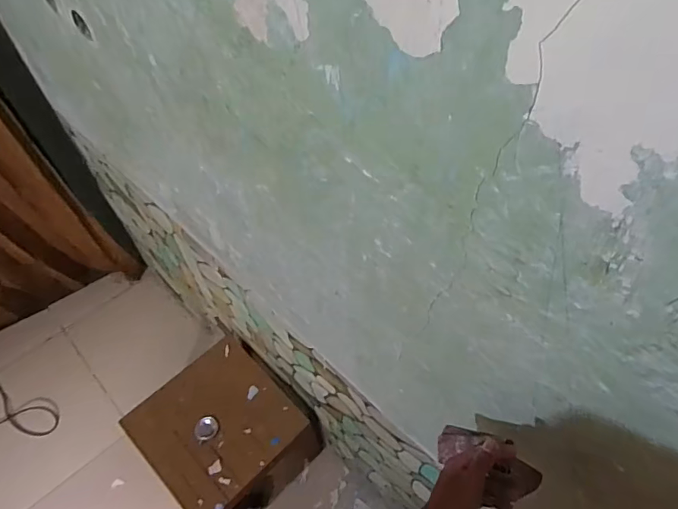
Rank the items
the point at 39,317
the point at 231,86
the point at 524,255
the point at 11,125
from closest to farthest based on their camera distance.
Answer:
1. the point at 524,255
2. the point at 231,86
3. the point at 11,125
4. the point at 39,317

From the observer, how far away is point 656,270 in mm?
352

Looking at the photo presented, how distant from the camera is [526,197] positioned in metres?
0.403

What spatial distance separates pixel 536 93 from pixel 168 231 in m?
1.442

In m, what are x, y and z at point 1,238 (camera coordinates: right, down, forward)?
(-1.350, -0.066, 2.042)

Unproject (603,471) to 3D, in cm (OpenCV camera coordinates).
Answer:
(32.6, 26.7, 57.6)

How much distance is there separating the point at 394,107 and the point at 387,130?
0.034m

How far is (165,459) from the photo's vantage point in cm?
153.7

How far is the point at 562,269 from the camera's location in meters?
0.426

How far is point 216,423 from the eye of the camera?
1.614 meters

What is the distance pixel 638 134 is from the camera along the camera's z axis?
299 millimetres

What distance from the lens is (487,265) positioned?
0.502m

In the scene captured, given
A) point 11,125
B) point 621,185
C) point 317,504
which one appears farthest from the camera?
point 317,504

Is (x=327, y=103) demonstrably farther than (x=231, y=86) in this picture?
No

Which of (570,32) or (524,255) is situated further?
(524,255)

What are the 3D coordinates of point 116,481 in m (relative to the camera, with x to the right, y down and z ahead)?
(-0.814, 0.834, 1.842)

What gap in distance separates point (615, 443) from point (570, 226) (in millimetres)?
301

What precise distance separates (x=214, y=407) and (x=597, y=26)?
5.323ft

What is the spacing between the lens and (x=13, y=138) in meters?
1.592

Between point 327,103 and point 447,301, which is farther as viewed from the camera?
point 447,301

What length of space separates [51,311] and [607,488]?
7.392 ft

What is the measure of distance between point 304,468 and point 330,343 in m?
1.048

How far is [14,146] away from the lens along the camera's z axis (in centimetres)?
158.6
